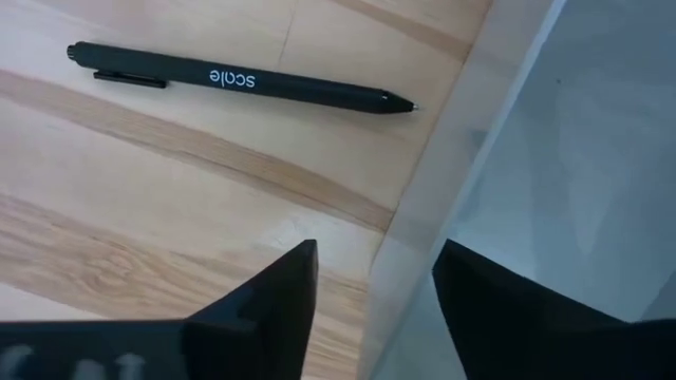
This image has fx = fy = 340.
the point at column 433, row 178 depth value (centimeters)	12.0
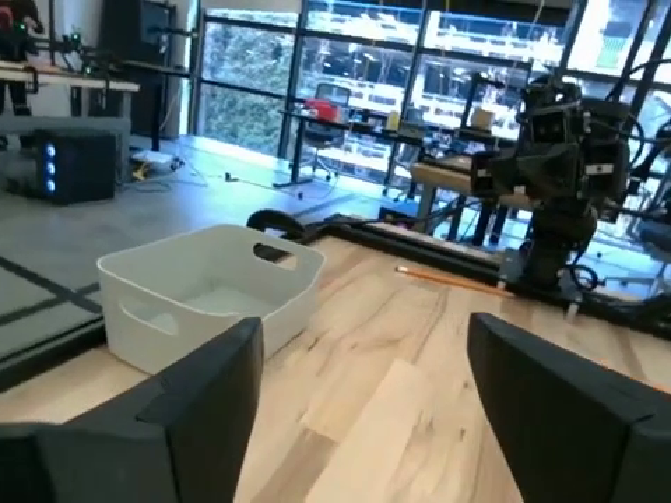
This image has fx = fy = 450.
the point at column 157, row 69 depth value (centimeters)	396.4
